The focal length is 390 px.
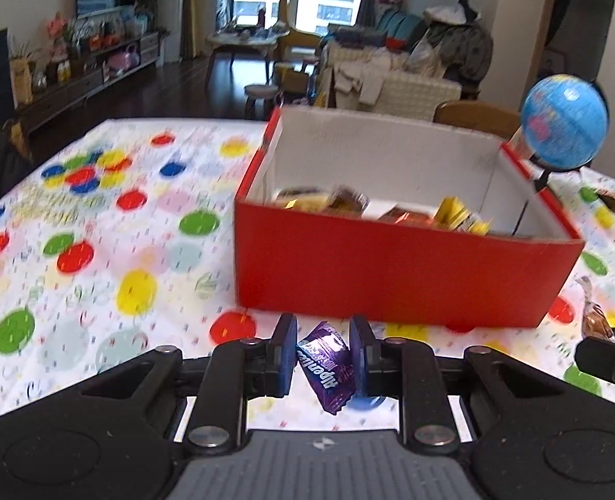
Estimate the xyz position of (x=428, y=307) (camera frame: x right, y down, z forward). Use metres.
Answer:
(0.097, 0.047, 0.298)

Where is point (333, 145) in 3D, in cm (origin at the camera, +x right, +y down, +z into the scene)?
(2.9, -12.0, 43.3)

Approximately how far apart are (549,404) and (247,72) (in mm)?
3979

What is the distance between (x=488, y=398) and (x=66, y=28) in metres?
3.490

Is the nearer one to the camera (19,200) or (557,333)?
(557,333)

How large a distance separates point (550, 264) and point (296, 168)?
300 mm

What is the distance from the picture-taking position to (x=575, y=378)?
0.883ft

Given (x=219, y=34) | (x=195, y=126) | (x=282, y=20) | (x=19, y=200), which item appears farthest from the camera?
(x=282, y=20)

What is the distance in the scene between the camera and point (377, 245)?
0.258 meters

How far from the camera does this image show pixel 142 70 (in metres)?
3.632

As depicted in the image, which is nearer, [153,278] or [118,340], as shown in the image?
[118,340]

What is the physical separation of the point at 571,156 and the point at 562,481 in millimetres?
527

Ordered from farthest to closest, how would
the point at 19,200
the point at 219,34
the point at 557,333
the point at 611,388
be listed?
the point at 219,34, the point at 19,200, the point at 557,333, the point at 611,388

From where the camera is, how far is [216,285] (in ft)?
1.089

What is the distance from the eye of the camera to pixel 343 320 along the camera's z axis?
31.5 centimetres

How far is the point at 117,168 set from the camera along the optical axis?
486 millimetres

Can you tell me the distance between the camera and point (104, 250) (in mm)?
352

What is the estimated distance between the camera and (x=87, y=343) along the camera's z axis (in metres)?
0.265

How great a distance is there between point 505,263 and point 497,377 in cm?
21.1

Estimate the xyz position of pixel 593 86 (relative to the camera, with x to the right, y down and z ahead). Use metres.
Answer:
(0.408, -0.229, 0.400)

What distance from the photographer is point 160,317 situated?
29.7cm

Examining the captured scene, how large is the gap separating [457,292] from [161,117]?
2792mm

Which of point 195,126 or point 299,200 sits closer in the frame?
point 299,200
